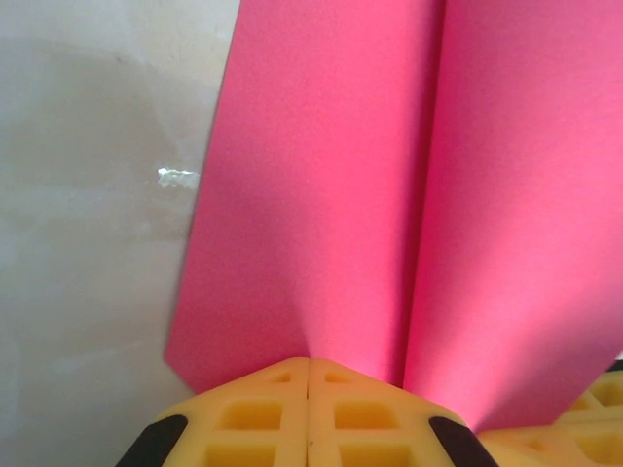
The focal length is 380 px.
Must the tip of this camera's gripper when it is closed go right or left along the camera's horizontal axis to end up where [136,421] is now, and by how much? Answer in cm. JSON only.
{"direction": "left", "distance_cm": 3.5}

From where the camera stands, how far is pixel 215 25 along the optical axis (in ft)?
0.218

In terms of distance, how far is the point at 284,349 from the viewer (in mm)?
86

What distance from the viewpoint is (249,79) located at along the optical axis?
2.77 inches

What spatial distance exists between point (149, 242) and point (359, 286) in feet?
0.155

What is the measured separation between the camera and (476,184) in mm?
83

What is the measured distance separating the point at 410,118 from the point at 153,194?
56 millimetres

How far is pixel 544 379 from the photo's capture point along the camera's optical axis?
9.0 cm

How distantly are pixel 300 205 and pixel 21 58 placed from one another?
0.051 metres

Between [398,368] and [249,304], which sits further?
[398,368]

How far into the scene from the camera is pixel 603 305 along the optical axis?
0.086 m

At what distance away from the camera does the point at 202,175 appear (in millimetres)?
71

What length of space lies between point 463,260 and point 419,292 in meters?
0.014

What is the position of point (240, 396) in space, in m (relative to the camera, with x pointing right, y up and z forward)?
(-0.012, -0.030, 0.071)

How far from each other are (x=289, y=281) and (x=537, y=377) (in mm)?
64

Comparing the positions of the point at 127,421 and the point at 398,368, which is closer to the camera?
the point at 127,421

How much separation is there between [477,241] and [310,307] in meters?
0.040

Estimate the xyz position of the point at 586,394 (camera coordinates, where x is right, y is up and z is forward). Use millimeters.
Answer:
(71, -40, 96)

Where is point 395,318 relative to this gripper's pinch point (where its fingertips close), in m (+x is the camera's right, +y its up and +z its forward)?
(0.022, 0.014, 0.003)

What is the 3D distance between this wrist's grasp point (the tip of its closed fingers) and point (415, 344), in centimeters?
2.8

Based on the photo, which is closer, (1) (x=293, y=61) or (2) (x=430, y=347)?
(1) (x=293, y=61)

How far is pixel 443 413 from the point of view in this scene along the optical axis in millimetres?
64

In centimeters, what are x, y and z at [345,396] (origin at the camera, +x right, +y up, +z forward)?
(0.7, -3.0, 7.1)

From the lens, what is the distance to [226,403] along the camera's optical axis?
0.069 m
